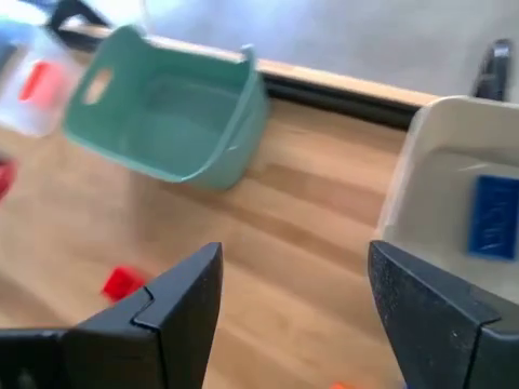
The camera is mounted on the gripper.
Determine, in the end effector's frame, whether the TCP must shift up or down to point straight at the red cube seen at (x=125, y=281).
Down
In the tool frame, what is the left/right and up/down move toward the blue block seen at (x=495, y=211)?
17.1 centimeters to the right and 5.3 centimeters down
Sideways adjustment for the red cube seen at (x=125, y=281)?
15.6 centimeters to the left
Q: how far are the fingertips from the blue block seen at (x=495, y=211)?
Around 24.0 centimeters
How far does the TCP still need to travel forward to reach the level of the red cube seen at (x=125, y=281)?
Around 21.3 centimeters
